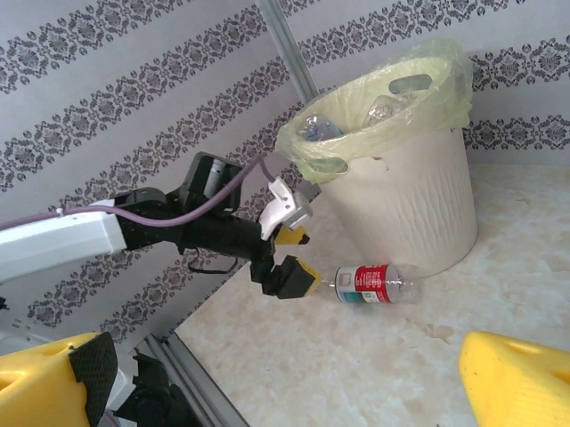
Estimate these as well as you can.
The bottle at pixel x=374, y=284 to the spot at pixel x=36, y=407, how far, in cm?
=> Approximately 53.8 cm
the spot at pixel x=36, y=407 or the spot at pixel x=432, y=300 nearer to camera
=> The spot at pixel x=36, y=407
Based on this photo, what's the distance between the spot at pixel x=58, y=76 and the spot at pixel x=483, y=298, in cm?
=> Approximately 84.5 cm
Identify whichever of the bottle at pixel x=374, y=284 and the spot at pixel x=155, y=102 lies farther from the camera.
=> The spot at pixel x=155, y=102
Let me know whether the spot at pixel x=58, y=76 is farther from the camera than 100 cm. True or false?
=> False
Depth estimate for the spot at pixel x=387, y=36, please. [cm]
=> Approximately 73.5 cm
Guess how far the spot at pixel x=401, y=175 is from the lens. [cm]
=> Approximately 48.0 cm
